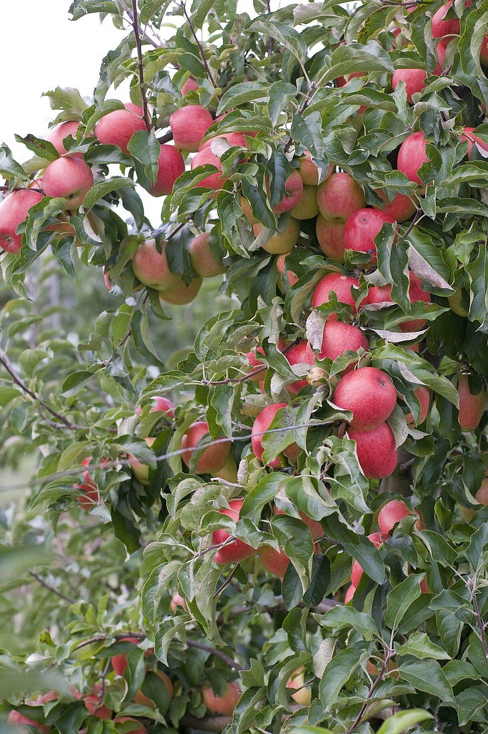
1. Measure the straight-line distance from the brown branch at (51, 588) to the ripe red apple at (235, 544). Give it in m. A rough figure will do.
1.1
